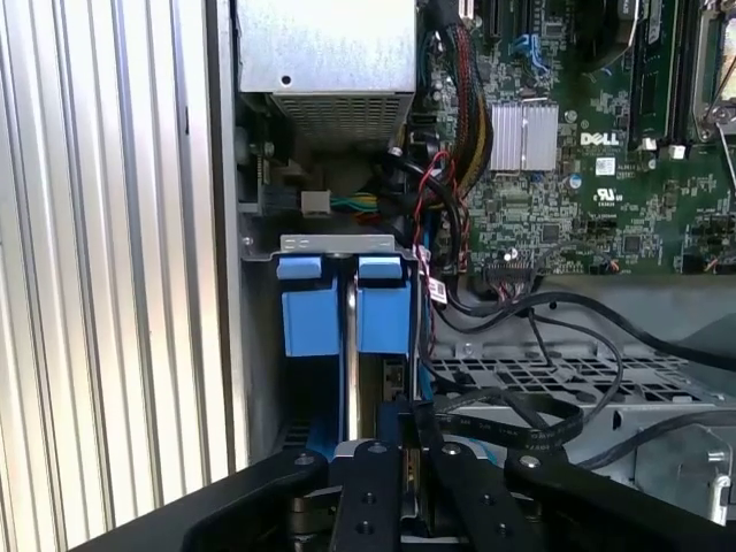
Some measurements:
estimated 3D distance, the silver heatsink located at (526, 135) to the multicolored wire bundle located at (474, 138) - 79 mm
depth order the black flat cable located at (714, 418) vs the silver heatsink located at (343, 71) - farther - the black flat cable
